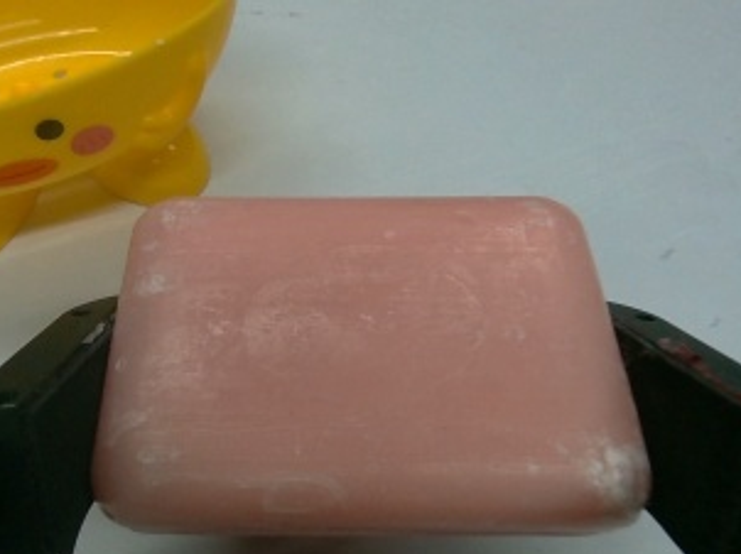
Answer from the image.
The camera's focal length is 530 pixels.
What's the distance from my viewpoint to the pink soap bar?
A: 0.124 meters B: 0.070 meters
B
Please estimate the real-world length of the pink soap bar, taking its longest visible dimension.
A: 0.071 meters B: 0.179 meters C: 0.113 meters D: 0.044 meters
A
0.025 meters: is the pink soap bar wider than that?
A: Yes B: No
A
